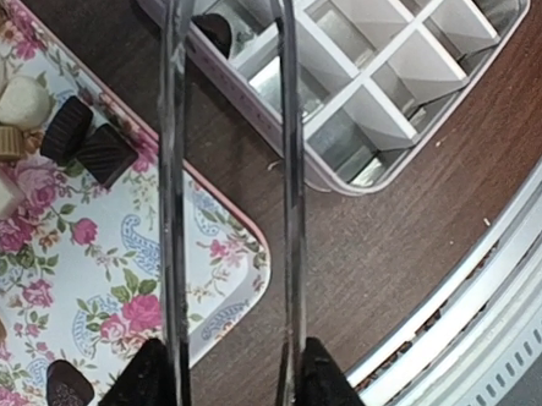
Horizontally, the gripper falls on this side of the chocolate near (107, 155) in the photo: right
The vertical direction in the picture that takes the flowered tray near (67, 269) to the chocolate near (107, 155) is up.
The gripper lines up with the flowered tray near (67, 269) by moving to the left.
